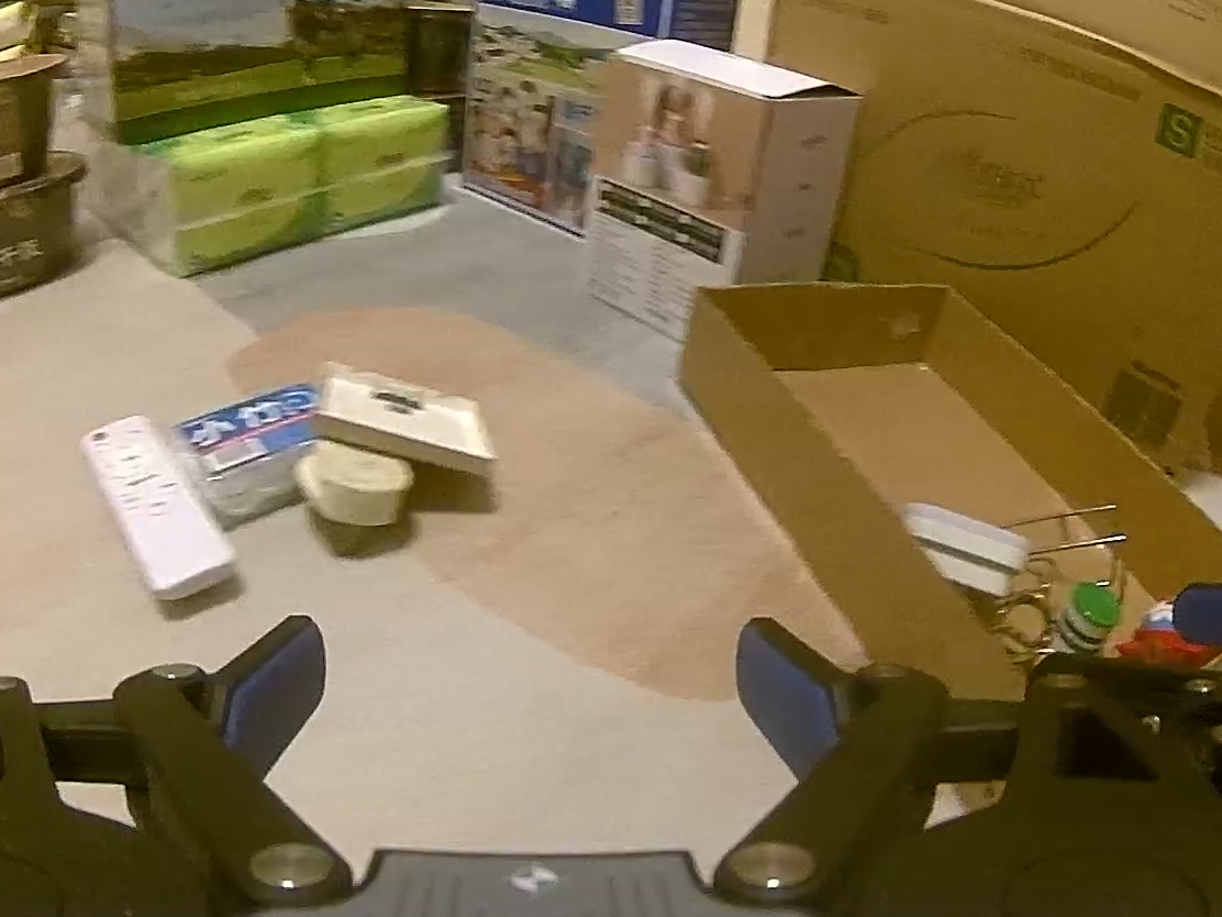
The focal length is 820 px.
Pushing the white remote in a straight line until it touches the tape roll: which way does the white remote travel in the camera's view, right or left?
Right.
If this photo were printed on thin paper and viewed from the back against a light, which side would the tape roll be on, right or left?
Right.
